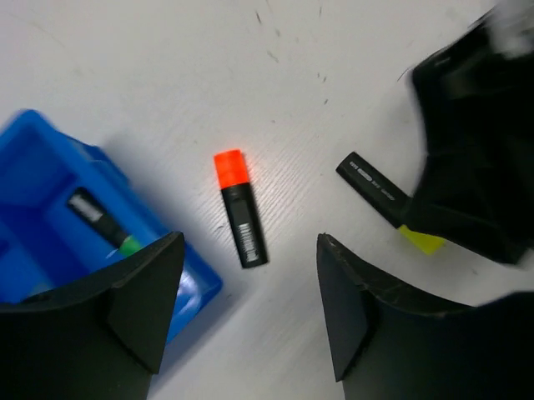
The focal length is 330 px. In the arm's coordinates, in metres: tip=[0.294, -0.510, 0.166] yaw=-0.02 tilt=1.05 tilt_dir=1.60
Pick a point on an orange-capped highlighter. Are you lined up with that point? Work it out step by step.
Orange-capped highlighter: pixel (236, 189)
Going straight down, the gripper lands at: (268, 248)
Error right in the image ~ -0.027 m
Error up in the image ~ 0.051 m
Image right, in the arm's axes = (cos(yaw), sin(yaw)) = (cos(-0.02), sin(-0.02)) = (1.000, -0.020)
Image up, in the arm's axes = (-sin(yaw), cos(yaw)) = (0.020, 1.000)
Move = error right * image right + error up * image up = -0.027 * (1.000, -0.020) + 0.051 * (0.020, 1.000) = (-0.026, 0.052) m
New position = tip + move = (0.294, -0.510) + (-0.026, 0.052) = (0.268, -0.458) m
Length of the move = sqrt((-0.026)**2 + 0.052**2) = 0.058 m
Lined up (within 0.02 m)? 0.058 >= 0.02, so no
